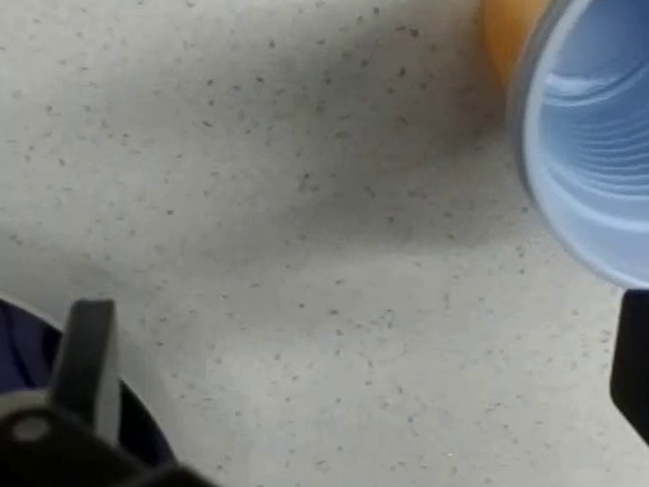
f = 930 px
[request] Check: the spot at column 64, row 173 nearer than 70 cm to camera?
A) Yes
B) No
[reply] A) Yes
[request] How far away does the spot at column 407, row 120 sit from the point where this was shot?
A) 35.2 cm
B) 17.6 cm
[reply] A) 35.2 cm
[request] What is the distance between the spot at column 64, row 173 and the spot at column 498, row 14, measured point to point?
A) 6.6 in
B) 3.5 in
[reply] A) 6.6 in
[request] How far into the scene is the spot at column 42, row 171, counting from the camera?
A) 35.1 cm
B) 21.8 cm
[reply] A) 35.1 cm
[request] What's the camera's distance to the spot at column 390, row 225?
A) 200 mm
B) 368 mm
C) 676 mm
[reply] B) 368 mm
